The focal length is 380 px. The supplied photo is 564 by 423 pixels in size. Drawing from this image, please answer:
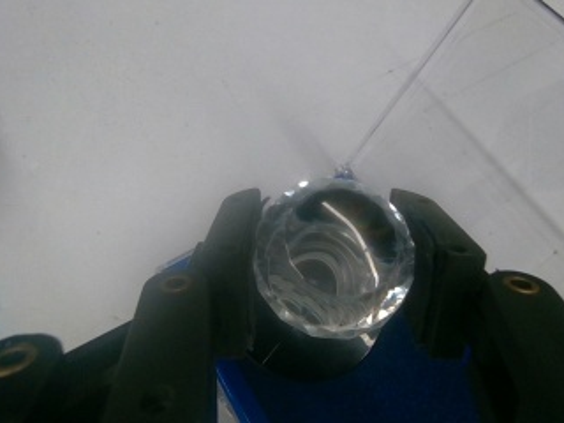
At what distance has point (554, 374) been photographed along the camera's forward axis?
0.163 ft

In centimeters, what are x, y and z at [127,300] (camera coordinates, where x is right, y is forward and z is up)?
(-6.0, 15.0, -3.4)

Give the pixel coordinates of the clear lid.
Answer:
[538,150]

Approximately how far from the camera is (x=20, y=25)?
206mm

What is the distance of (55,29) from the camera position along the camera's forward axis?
0.677 ft

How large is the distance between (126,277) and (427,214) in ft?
0.389

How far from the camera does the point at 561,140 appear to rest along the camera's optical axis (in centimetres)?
19.2

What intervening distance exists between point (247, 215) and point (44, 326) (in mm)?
104

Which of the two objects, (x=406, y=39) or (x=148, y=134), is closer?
(x=148, y=134)

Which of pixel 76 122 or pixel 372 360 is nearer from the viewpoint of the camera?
pixel 372 360

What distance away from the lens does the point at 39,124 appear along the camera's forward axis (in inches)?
7.14

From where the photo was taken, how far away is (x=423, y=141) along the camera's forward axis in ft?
0.615

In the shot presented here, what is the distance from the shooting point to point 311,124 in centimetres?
18.9

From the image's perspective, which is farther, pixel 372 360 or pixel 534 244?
pixel 534 244

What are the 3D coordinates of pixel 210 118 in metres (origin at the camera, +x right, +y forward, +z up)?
(-0.034, 0.187, 0.045)

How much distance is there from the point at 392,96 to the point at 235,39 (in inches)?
3.56

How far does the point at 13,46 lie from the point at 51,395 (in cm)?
21.0

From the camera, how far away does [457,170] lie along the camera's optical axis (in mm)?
182
